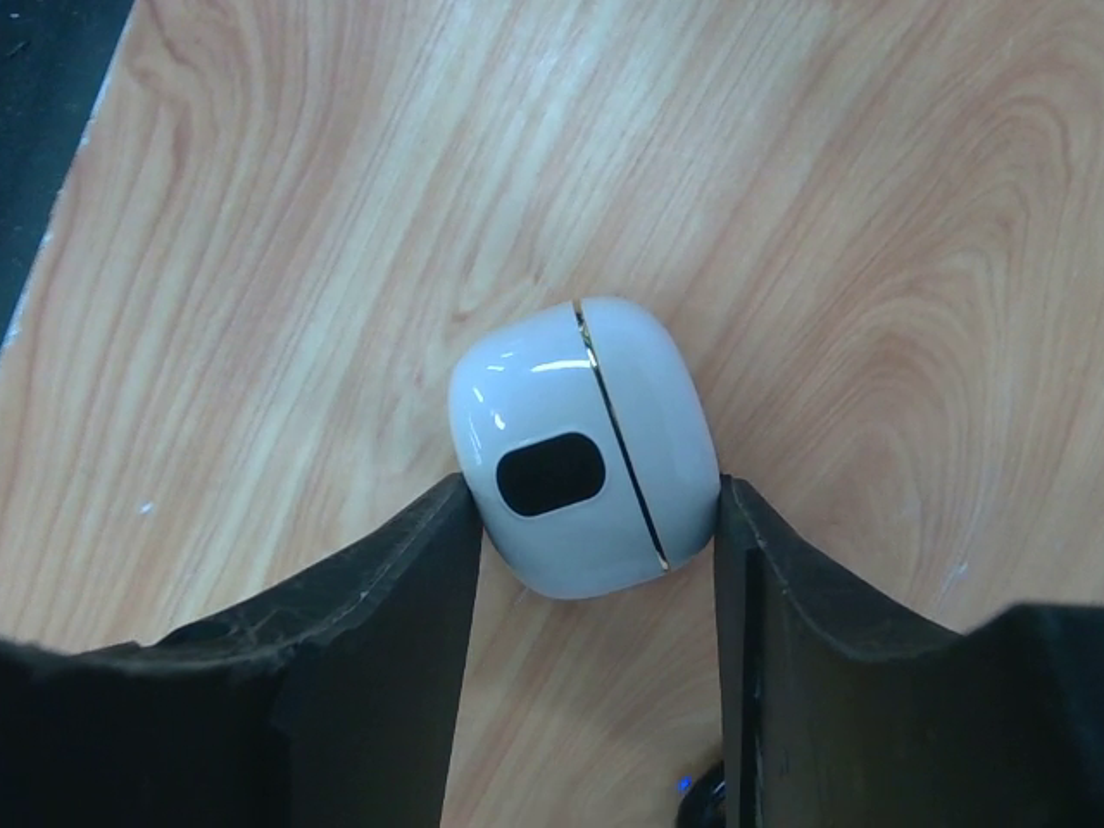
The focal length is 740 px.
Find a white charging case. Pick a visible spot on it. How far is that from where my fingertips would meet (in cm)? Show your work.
Where the fingertips would meet: at (585, 499), depth ~ 14.9 cm
White charging case: at (578, 430), depth ~ 12.6 cm
Ahead = object depth - fingertip depth = 12.6 - 14.9 = -2.3 cm
Right of the fingertips ~ 0.0 cm
Down from the fingertips ~ -1.5 cm
Total distance = sqrt(ahead**2 + right**2 + down**2) = sqrt((-2.3)**2 + 0.0**2 + (-1.5)**2) = 2.7 cm
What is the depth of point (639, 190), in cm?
14.5
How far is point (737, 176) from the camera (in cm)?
14.5
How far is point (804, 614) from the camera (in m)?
0.078
